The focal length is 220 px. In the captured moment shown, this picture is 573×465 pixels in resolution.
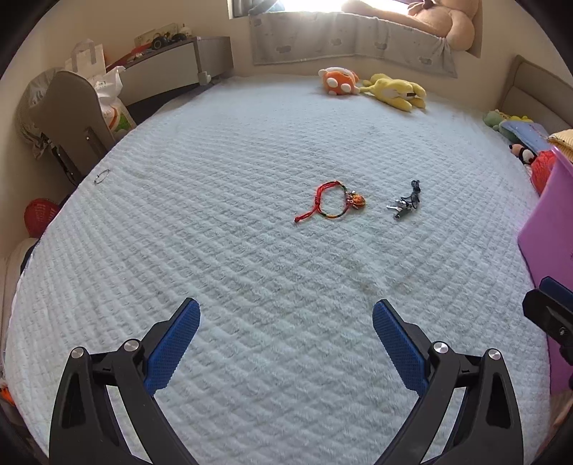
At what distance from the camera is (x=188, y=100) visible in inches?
26.10

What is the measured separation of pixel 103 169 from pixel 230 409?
1.917 feet

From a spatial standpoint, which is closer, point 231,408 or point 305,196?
point 231,408

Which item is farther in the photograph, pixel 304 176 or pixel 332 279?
pixel 304 176

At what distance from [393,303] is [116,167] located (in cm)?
58.5

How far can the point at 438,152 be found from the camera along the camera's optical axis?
0.38 m

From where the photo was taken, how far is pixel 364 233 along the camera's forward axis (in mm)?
242

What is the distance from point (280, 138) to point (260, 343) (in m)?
0.36

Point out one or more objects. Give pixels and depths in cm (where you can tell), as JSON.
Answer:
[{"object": "yellow plush toy", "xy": [394, 91], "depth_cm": 54.2}, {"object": "red cord bracelet", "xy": [331, 204]}, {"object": "dark cord necklace", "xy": [409, 200]}, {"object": "orange plush toy", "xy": [338, 81], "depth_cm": 59.0}, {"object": "bed", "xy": [250, 250], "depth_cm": 23.3}]

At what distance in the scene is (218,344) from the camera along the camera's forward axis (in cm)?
16.9

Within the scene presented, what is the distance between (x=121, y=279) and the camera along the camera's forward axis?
20.9cm

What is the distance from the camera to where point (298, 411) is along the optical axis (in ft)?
0.43

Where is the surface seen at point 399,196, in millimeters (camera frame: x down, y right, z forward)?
(-61, 161, 281)

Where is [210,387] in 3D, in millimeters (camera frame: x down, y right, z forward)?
(122, -63, 144)

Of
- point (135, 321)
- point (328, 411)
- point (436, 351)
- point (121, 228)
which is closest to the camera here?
point (436, 351)

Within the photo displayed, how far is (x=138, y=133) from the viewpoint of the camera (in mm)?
494

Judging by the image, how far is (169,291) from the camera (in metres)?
0.20

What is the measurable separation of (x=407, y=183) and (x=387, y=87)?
0.51m
